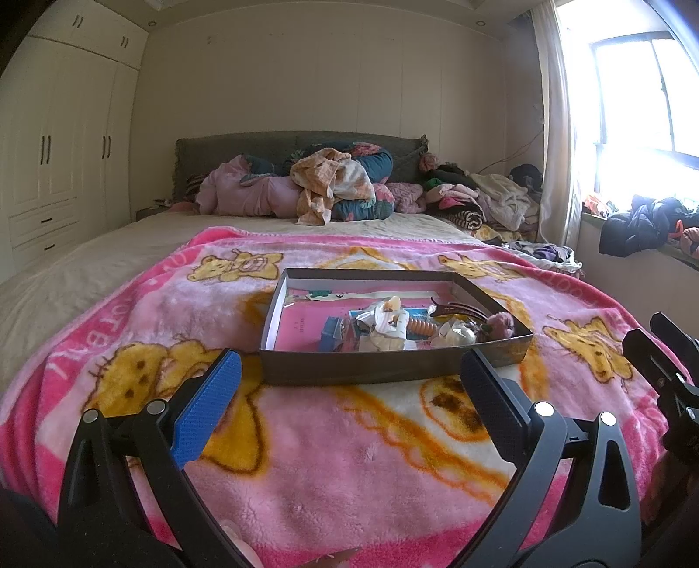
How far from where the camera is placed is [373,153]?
1437mm

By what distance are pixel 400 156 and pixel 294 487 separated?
7.291ft

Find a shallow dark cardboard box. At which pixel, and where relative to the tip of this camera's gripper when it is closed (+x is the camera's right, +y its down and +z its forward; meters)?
(349, 372), offset (0.001, 0.050, 0.102)

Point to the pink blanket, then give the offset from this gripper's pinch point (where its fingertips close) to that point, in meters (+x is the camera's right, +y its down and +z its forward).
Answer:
[349, 471], offset (0.001, 0.100, 0.022)

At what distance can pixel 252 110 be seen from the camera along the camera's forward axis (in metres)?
1.925

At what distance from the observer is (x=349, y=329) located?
28.4 centimetres

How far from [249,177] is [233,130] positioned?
1.077 m

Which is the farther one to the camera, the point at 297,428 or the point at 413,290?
the point at 413,290

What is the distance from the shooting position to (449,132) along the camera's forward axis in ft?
6.910

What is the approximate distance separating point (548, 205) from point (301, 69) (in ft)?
7.531

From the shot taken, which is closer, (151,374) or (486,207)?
(151,374)

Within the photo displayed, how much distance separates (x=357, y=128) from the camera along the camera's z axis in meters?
2.068

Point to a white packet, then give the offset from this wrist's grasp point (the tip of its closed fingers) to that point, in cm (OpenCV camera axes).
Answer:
[385,323], offset (3.7, 1.1, 13.8)

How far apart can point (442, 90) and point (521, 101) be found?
0.769 metres

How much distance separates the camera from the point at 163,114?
5.879 ft

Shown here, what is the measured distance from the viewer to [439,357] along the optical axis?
9.45 inches

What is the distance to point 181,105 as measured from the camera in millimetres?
1793

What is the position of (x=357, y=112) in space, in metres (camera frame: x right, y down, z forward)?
(0.073, -1.428, 2.022)

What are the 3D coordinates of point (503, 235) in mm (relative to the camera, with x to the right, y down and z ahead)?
(1057, -291, 1609)

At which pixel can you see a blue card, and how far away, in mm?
[333,329], 274 mm
